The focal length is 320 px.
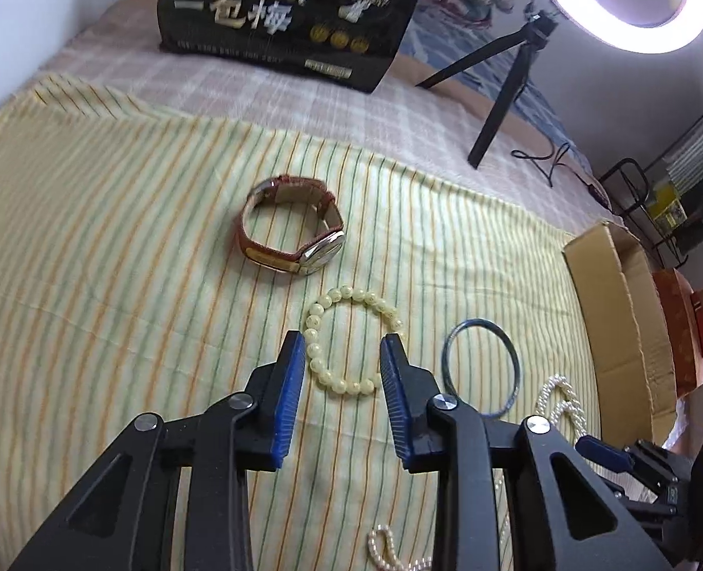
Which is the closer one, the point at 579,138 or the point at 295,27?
the point at 295,27

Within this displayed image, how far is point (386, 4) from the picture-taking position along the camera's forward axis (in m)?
0.202

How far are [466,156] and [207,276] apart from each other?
0.290 metres

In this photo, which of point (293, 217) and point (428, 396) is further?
point (293, 217)

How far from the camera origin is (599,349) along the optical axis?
24.8 centimetres

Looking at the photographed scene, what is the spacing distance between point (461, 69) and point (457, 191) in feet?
0.623

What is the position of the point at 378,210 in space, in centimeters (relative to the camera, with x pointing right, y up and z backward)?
(1.9, 5.1, -21.1)

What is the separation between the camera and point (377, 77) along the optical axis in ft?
0.873

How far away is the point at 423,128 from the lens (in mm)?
290

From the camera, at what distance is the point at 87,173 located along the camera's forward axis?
13.3 cm

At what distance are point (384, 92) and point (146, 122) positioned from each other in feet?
0.798

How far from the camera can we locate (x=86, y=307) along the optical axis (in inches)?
4.47

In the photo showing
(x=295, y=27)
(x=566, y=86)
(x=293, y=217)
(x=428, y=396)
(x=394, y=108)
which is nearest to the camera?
(x=428, y=396)

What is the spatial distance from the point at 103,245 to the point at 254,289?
3.45 inches

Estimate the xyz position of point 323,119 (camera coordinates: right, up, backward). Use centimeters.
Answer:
(-2.2, 13.6, -23.3)

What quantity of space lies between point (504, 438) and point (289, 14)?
1.051 feet

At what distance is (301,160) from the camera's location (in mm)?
203

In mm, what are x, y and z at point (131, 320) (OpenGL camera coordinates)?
(-104, -19, -123)

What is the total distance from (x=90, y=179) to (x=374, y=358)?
199 millimetres

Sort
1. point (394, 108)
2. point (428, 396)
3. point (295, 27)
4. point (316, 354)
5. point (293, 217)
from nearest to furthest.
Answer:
1. point (428, 396)
2. point (316, 354)
3. point (293, 217)
4. point (295, 27)
5. point (394, 108)

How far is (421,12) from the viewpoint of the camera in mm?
663

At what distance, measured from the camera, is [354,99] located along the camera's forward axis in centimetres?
26.5

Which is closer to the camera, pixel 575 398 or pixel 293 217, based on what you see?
pixel 293 217
